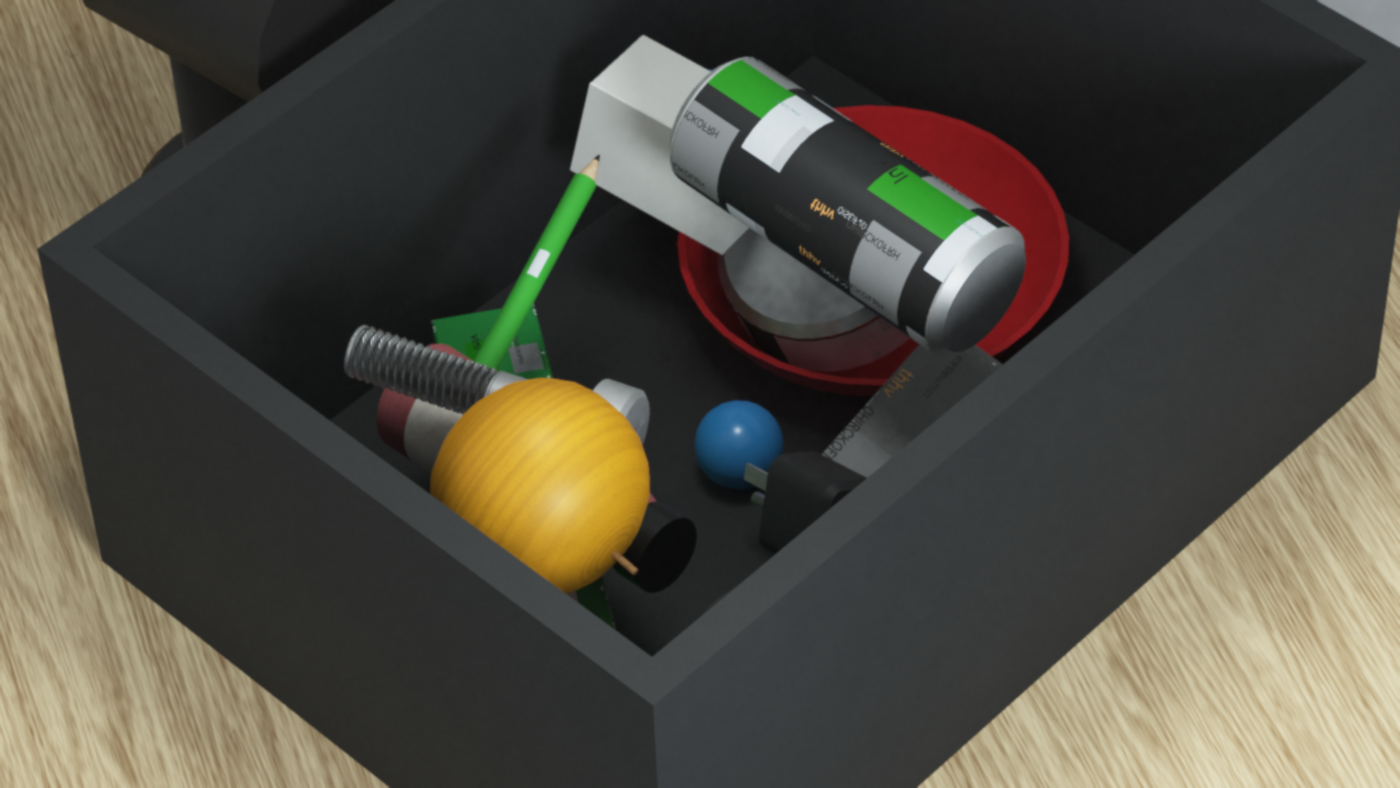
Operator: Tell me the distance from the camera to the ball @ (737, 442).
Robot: Roughly 5.1 feet
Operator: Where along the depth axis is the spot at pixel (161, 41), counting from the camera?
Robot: Roughly 5.1 feet
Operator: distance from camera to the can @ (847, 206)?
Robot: Roughly 4.8 feet
